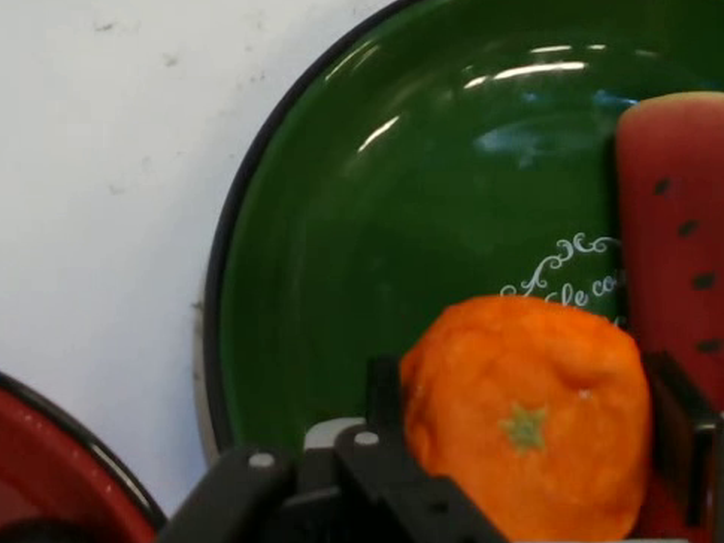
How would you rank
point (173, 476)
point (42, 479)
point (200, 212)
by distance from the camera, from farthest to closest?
point (200, 212) > point (173, 476) > point (42, 479)

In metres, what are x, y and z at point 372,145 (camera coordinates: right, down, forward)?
(0.003, -0.039, 0.278)

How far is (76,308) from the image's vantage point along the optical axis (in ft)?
0.883

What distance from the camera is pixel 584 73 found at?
0.288 m

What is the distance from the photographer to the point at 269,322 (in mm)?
256

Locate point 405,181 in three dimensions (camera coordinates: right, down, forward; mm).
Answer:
(13, -28, 278)

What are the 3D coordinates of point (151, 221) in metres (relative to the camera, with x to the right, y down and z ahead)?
(-0.065, -0.015, 0.277)

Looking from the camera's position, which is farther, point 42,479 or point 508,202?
point 508,202

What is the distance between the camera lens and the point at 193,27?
0.297m

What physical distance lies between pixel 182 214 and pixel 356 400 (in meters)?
0.079

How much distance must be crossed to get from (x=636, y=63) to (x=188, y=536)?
228 millimetres

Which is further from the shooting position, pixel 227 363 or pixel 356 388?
pixel 356 388

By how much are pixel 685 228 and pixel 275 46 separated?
141mm

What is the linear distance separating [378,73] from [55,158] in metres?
0.104

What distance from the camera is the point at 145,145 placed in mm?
285

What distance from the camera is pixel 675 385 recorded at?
16.7 centimetres

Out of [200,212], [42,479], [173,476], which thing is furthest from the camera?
[200,212]

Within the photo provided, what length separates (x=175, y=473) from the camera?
257 millimetres

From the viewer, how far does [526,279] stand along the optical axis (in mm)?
274

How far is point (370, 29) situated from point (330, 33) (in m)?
0.037

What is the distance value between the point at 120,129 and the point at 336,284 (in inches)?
3.41

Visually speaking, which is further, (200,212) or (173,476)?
(200,212)

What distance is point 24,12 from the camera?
0.297 meters
